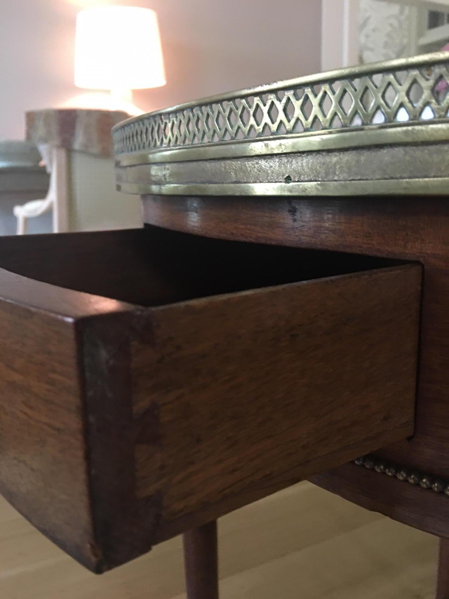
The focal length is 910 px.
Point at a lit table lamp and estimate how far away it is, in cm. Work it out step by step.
Location: (117, 55)
Edge pixels: (111, 109), (123, 6)
Apparent size = √((123 - 111)² + (109 - 6)²) = 104 px
Real size ≈ 37.0 cm
Depth = focal length · real size / apparent size = 910 · 37.0 / 104 = 323.8 cm
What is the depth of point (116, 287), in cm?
166.3
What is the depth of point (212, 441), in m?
1.353
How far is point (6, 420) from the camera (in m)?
1.375
